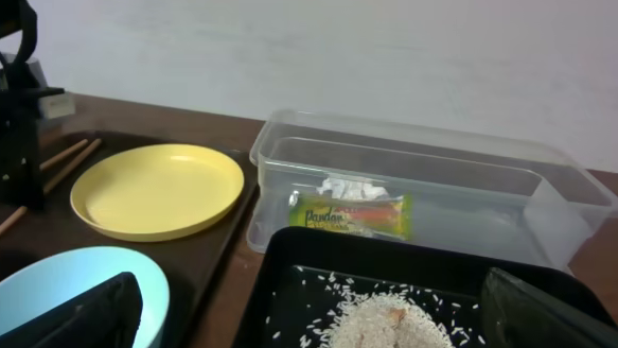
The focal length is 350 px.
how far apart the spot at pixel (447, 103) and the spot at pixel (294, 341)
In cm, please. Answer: 44.9 cm.
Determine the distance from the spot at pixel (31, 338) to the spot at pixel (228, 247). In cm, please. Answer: 28.0 cm.
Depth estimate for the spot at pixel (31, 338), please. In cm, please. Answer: 6.0 cm.
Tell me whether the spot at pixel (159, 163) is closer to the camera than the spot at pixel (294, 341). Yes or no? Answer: No.
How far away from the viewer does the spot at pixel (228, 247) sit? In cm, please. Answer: 33.5 cm.
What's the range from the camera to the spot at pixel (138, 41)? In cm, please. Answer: 59.1 cm.
